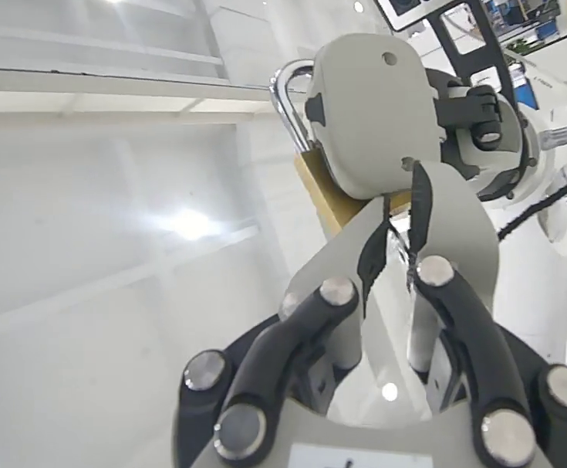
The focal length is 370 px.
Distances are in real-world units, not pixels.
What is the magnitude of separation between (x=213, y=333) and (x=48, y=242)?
4.802ft

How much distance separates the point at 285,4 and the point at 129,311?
432.4 cm

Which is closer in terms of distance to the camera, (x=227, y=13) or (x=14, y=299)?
(x=14, y=299)

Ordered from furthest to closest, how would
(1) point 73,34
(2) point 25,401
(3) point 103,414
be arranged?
1. (1) point 73,34
2. (3) point 103,414
3. (2) point 25,401

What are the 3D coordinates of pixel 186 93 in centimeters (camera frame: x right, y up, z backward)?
(-85.0, 124.0, -326.3)

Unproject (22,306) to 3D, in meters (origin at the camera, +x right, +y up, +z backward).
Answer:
(-1.680, -0.458, -2.715)

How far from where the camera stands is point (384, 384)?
15.619 ft

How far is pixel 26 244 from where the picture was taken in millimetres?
2768

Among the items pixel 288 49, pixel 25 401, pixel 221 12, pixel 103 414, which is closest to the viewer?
pixel 25 401

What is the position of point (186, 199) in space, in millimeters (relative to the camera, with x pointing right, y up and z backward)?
(-876, 339, -3556)

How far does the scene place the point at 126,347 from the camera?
3090 mm

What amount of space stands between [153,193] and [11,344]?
1.404 m

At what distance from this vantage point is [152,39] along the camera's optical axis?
12.182 ft

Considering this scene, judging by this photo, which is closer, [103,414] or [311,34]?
[103,414]

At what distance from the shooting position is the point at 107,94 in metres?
2.829

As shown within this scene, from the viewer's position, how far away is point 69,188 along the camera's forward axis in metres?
2.972

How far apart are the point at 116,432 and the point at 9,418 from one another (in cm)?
67.7

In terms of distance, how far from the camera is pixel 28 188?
9.205ft

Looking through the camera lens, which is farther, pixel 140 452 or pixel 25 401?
pixel 140 452

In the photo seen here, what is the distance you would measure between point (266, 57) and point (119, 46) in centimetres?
175.1

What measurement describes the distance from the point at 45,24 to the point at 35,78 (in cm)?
95.1

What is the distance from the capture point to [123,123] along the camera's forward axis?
10.716 feet

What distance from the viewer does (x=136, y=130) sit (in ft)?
10.939
